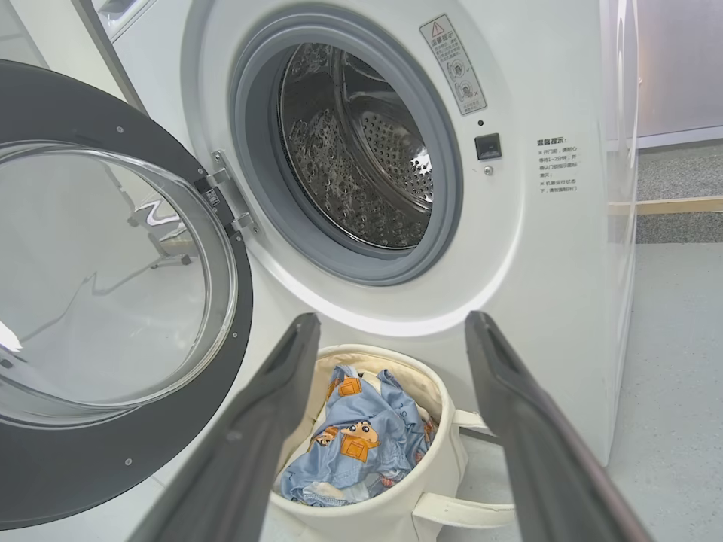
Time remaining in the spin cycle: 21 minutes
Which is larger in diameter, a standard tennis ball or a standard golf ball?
A tennis ball
Which is the closer of the two, pixel (321, 153) or the basket seen at (440, 452)?
the basket seen at (440, 452)
Who's closer to the camera, the clothes seen at (355, 443) or pixel (249, 150)?
the clothes seen at (355, 443)
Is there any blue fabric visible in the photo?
Yes, there is blue fabric in view.
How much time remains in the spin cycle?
21 minutes
Pick the farther one: pixel (514, 152) or pixel (604, 444).
pixel (604, 444)
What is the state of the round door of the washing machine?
Wide open
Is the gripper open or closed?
The gripper is open.
